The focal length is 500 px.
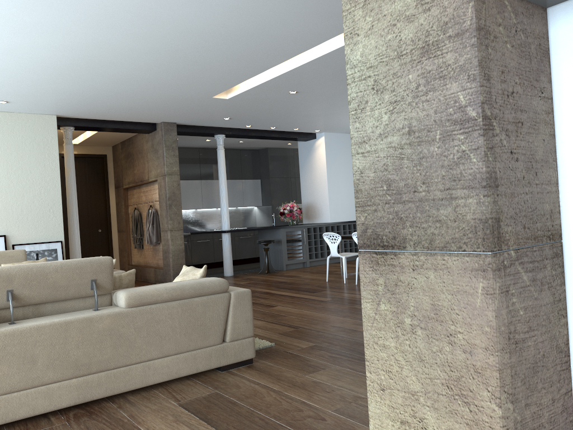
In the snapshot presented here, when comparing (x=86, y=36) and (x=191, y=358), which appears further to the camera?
(x=86, y=36)

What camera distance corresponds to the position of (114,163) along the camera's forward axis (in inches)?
443

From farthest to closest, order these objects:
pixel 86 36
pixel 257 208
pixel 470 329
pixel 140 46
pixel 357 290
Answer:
pixel 257 208 > pixel 357 290 > pixel 140 46 > pixel 86 36 > pixel 470 329

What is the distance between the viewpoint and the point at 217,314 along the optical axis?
3711 millimetres

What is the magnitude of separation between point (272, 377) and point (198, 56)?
145 inches

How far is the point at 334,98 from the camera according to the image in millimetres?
8066

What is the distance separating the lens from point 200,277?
4.16 m

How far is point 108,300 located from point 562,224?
115 inches

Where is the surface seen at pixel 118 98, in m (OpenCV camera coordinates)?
(-2.43, -1.68, 7.18)

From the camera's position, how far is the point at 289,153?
1351cm

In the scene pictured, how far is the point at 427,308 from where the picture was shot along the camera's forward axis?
1.51 meters

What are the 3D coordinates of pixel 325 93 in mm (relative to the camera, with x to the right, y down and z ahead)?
(603, -1877, 7689)

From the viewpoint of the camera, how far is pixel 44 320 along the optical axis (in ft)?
10.1

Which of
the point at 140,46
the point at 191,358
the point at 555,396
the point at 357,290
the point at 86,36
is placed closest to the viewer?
the point at 555,396

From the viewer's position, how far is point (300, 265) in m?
10.9

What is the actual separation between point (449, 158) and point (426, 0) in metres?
0.47

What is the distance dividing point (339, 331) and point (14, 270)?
2.88 meters

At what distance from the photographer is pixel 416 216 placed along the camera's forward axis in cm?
153

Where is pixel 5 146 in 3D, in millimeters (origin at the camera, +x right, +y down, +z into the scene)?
(-4231, -1025, 7482)

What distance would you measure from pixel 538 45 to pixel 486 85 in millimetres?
343

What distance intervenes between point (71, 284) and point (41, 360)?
51 cm

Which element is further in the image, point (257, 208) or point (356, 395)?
point (257, 208)

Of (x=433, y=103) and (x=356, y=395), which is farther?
(x=356, y=395)
